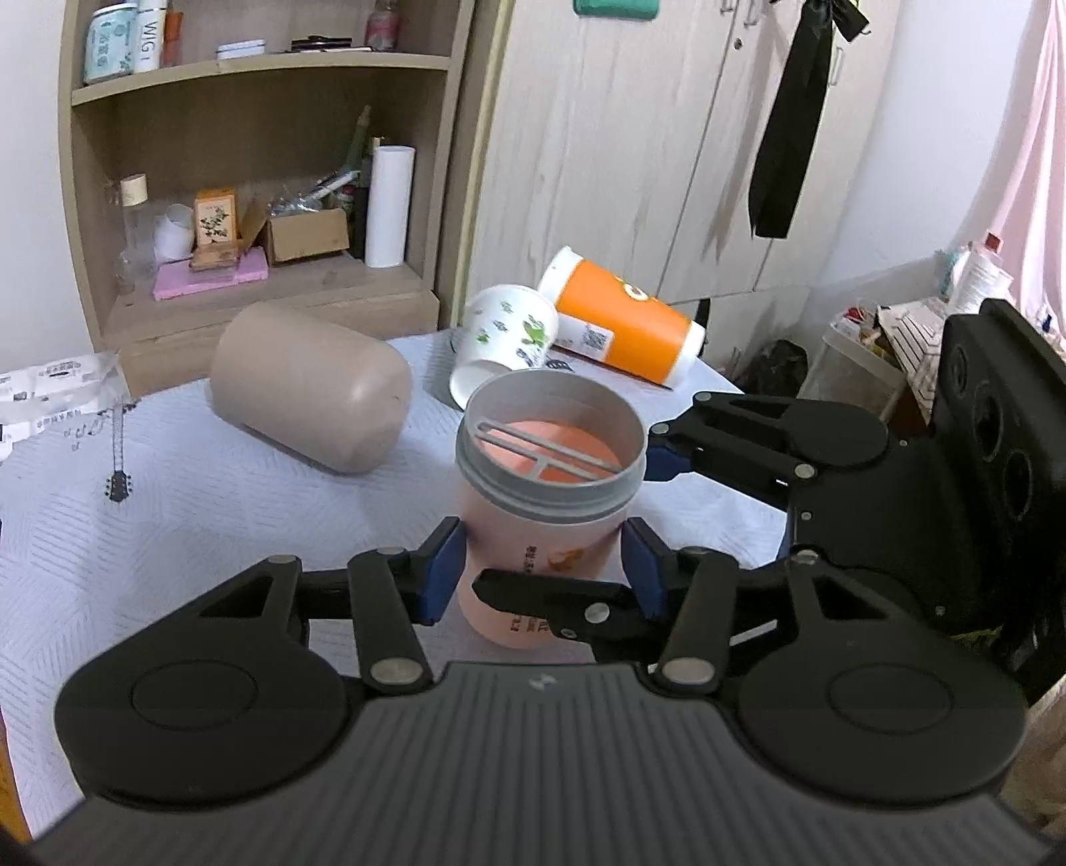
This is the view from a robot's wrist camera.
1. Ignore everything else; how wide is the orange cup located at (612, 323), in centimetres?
My estimate is 6.8 cm.
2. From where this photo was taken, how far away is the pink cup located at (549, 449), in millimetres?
That's 160 mm.
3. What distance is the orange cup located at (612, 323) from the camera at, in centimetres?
Its depth is about 38.2 cm.
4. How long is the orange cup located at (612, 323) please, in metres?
0.137 m, roughly.
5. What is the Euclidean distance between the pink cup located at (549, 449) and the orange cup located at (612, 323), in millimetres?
approx 243 mm
